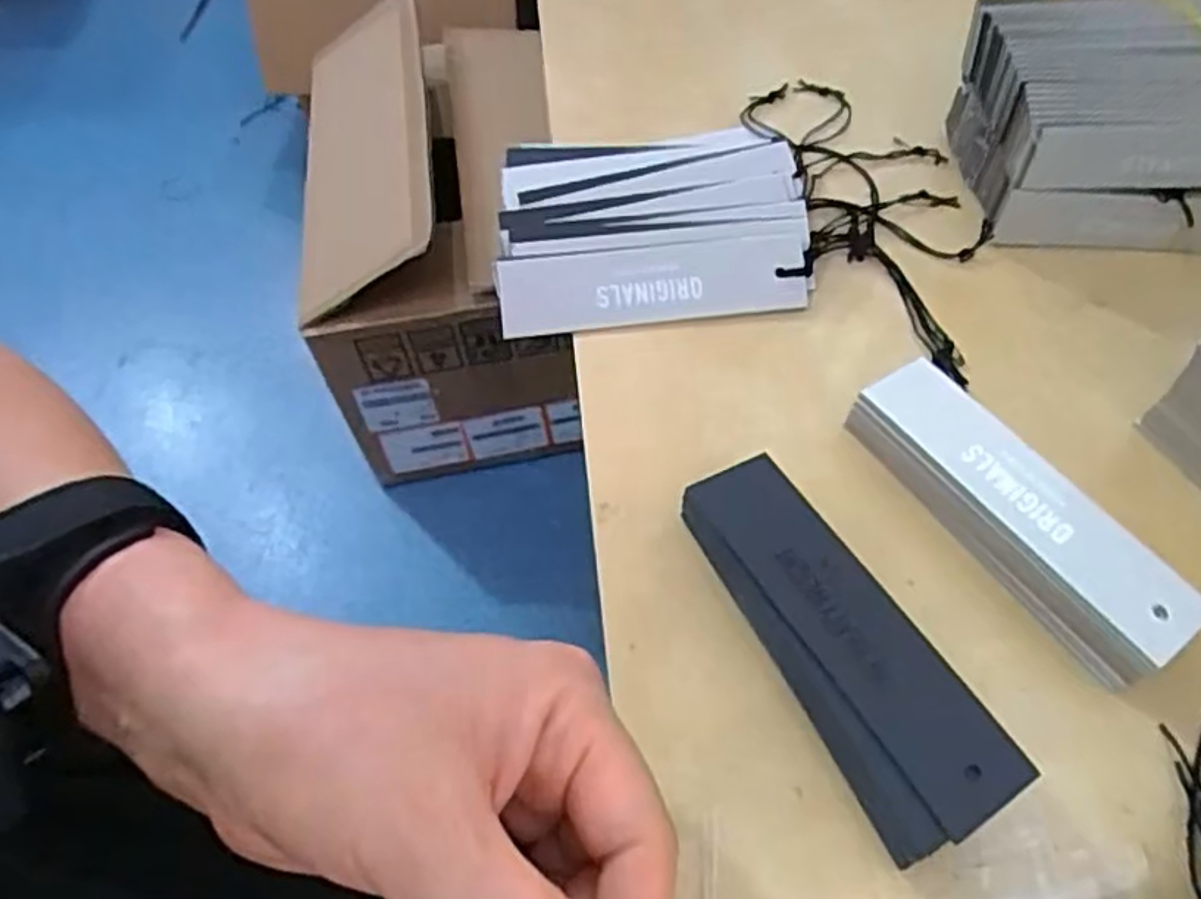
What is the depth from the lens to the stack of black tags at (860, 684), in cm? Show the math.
Edges: (742, 461), (974, 832)
Physical size across the line of sight ~ 13.5 cm
Size in the image = sqrt((974 - 742)**2 + (832 - 461)**2) = 438 px
Focal length ~ 870 px
Depth = focal length * physical size / size in the image = 870 * 13.5 / 438 = 26.8 cm
